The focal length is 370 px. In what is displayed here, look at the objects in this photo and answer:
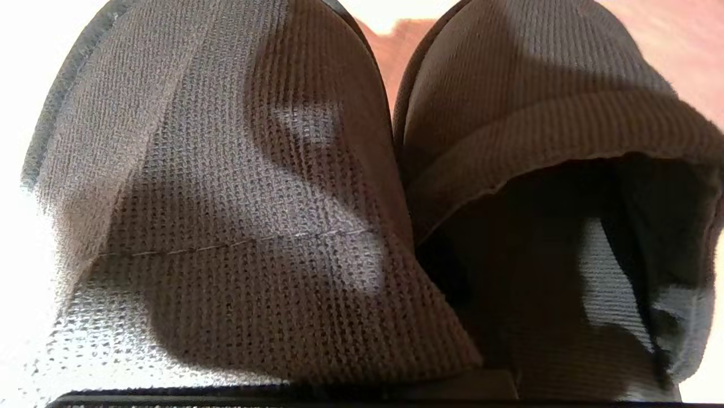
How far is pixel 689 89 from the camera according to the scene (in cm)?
29.5
